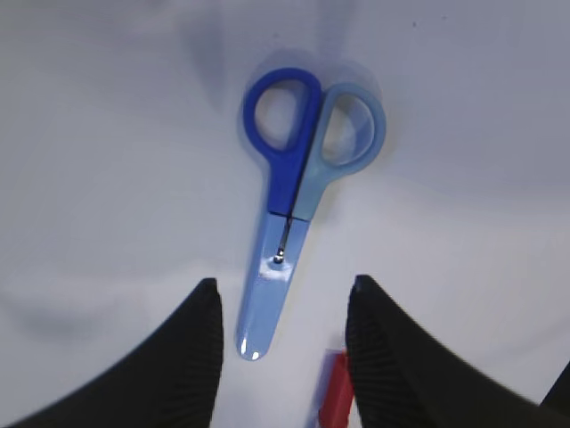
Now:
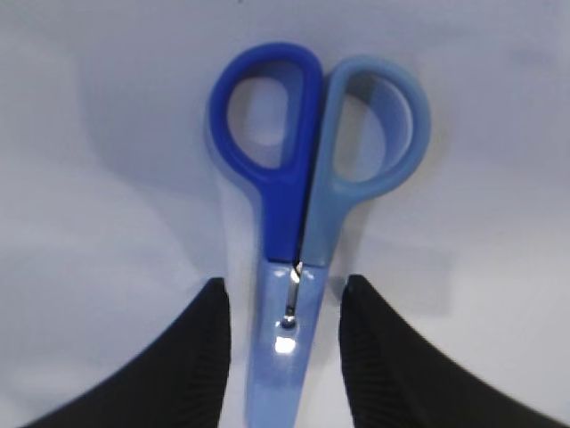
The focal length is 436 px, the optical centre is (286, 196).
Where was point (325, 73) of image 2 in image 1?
[323, 91]
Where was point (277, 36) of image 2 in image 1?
[293, 63]
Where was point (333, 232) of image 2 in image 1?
[316, 196]
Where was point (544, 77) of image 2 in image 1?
[459, 109]
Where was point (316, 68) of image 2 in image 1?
[317, 87]
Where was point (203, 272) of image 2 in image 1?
[222, 218]
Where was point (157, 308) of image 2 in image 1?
[185, 241]
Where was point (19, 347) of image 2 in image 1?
[78, 262]
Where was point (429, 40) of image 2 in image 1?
[390, 78]
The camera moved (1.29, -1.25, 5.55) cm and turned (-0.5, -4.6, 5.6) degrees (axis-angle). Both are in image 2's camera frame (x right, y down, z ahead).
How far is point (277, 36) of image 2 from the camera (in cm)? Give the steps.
Match in image 1: (293, 63)
Lens distortion: small
Corrected for the turn = (293, 63) rotated by (0.5, 4.6, -5.6) degrees = (315, 57)
Shift in x = 315 - 277 = 38 px
Pixels from centre = 315 - 286 = 29 px
Depth = (focal length * move right - pixels from centre * move ahead) / shift = (436 * 1.29 - 29 * 5.55) / 38 = (562.44 - 160.95) / 38 = 401.49 / 38 = 10.6 cm
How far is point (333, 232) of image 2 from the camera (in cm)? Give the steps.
Match in image 1: (316, 196)
Lens distortion: small
Corrected for the turn = (316, 196) rotated by (0.5, 4.6, -5.6) degrees = (351, 188)
Shift in y = 188 - 232 = -44 px
Pixels from centre = 188 - 196 = -8 px
Depth = (focal length * move down - pixels from centre * move ahead) / shift = (436 * (-1.25) - (-8) * 5.55) / (-44) = (-545 - (-44.4)) / (-44) = -500.6 / (-44) = 11.4 cm
